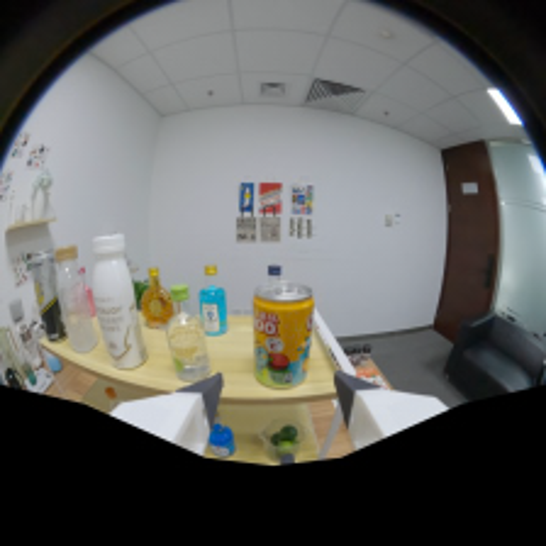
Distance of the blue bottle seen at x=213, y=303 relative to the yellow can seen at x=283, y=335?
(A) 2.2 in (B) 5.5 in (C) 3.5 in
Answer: B
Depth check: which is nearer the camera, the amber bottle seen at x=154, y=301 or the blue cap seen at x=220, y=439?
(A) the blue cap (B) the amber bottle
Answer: A
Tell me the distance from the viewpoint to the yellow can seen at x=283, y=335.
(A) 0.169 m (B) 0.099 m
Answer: A
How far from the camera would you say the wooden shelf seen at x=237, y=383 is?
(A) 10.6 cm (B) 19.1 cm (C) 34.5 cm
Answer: B
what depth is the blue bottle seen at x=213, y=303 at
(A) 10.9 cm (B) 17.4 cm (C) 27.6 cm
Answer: C
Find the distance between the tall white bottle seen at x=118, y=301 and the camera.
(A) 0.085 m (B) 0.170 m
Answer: B
